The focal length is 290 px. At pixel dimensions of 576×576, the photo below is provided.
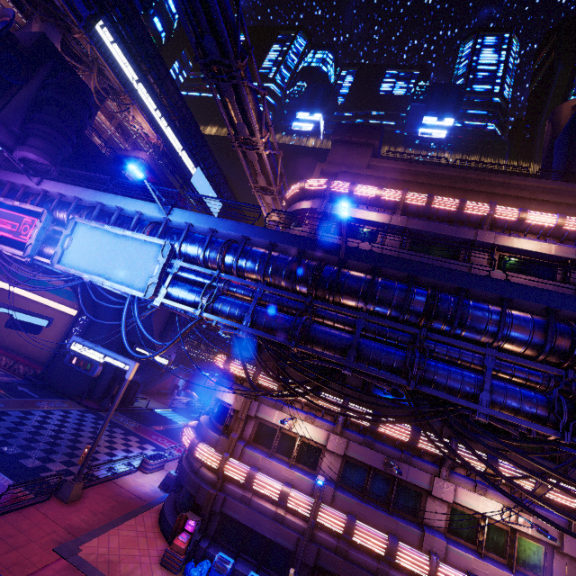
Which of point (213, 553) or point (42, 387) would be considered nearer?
point (213, 553)

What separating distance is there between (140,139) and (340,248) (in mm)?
78595

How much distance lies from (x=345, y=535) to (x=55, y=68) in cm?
3732

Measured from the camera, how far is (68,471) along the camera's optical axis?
58.1 feet

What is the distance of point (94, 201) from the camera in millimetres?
17547

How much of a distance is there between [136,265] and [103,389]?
84.9ft

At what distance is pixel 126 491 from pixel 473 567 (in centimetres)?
1841

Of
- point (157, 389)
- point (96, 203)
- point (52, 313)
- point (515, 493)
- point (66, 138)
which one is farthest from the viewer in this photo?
point (157, 389)

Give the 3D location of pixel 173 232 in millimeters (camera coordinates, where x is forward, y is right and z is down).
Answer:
(15820, -6303, -3040)

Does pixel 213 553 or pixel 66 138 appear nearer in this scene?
pixel 213 553

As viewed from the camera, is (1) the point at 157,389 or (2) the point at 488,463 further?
(1) the point at 157,389

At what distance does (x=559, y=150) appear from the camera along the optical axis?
22859 mm

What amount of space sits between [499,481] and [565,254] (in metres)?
12.5

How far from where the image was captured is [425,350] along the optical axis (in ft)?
41.5

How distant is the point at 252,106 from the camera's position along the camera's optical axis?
18688mm

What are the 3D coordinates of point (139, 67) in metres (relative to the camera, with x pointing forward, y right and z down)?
(44.91, -23.22, -34.31)

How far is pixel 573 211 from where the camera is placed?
1853 cm

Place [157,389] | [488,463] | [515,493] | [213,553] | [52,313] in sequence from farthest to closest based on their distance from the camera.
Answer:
1. [157,389]
2. [52,313]
3. [213,553]
4. [515,493]
5. [488,463]

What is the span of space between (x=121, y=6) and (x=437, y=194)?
160ft

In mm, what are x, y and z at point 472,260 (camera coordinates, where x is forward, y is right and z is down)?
(17281, 11044, -1647)

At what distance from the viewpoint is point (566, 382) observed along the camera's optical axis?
11234 millimetres

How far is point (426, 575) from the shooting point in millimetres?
11883

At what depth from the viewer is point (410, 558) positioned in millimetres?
12117
